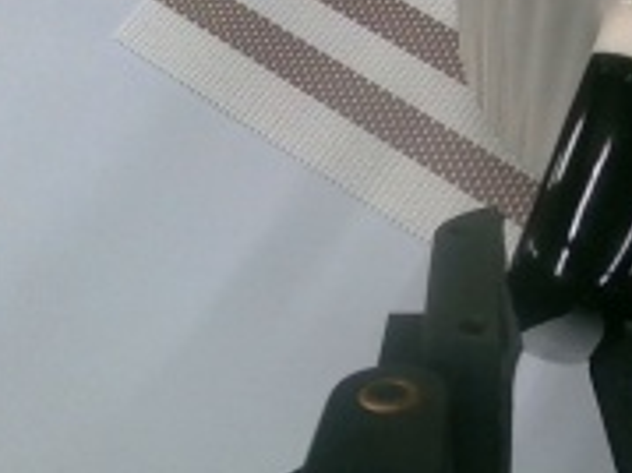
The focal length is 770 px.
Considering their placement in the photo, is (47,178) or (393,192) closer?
(393,192)

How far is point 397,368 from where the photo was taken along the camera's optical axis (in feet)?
0.244

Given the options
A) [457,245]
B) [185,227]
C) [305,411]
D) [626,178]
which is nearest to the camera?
[626,178]

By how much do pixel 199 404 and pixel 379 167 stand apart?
0.067m

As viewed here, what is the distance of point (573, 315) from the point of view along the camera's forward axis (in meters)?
0.077

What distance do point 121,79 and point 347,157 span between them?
6.5 centimetres

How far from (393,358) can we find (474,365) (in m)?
0.010

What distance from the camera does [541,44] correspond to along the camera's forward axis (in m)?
0.088

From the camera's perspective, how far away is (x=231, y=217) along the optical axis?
0.189 m

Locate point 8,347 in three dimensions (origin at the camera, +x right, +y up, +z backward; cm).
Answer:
(-6.8, -2.5, -19.4)

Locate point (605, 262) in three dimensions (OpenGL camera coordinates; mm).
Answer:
(28, -3, -71)

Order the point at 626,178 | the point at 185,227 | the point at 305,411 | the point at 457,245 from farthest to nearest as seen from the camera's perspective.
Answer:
the point at 185,227, the point at 305,411, the point at 457,245, the point at 626,178

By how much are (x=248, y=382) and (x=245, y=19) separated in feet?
0.306

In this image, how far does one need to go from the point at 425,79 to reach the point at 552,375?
78mm

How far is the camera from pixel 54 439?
184 millimetres

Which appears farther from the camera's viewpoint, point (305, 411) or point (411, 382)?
point (305, 411)

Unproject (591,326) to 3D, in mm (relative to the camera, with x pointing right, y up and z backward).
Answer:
(30, -10, -79)

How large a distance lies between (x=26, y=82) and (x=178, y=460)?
107 mm

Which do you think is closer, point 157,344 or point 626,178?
point 626,178

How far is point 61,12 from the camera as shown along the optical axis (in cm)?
22.0

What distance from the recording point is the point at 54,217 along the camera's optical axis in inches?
7.92

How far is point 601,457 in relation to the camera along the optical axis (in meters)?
0.151

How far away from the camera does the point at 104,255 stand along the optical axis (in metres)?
0.195
